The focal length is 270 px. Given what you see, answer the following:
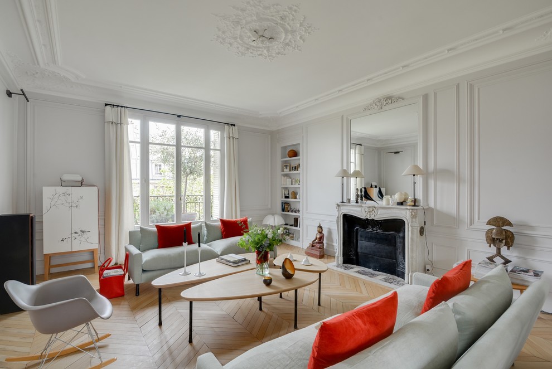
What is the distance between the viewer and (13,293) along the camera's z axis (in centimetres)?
180

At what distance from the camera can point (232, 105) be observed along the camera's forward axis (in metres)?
5.28

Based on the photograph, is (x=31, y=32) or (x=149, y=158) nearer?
(x=31, y=32)

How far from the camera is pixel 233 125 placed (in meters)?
5.79

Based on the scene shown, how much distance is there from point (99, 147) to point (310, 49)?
375 centimetres

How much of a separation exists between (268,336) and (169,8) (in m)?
3.11

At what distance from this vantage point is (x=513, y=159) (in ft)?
9.90

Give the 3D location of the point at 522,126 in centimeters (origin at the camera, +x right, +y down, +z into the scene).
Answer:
(275, -64, 296)

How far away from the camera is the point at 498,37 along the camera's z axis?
2783 millimetres

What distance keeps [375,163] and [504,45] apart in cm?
205

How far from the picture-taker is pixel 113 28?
2.71m

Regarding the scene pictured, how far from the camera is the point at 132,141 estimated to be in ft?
15.5

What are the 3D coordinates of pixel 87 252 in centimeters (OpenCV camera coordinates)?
(-305, 110, 431)

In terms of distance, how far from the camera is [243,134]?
20.0ft

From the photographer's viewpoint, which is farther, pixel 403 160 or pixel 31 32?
pixel 403 160

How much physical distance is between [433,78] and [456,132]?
817mm

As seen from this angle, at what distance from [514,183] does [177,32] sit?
406 centimetres

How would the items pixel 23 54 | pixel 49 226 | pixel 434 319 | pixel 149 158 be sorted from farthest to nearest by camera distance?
1. pixel 149 158
2. pixel 49 226
3. pixel 23 54
4. pixel 434 319

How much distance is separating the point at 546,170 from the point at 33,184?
659 cm

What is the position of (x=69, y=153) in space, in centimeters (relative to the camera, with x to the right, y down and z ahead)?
(-327, -49, 422)

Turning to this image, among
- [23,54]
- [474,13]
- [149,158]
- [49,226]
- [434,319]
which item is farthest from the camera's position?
[149,158]

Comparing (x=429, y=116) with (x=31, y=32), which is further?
(x=429, y=116)

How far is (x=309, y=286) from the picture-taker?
3.59 meters
